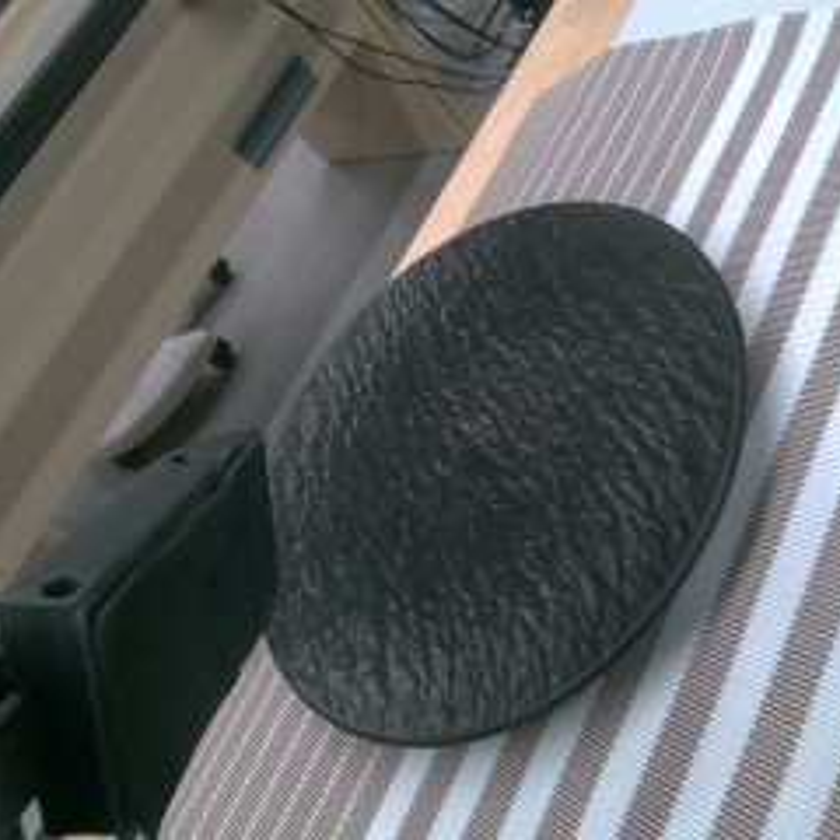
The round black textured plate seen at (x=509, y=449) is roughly 19.9 centimeters across.
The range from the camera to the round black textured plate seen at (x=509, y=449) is 27.4 centimeters.
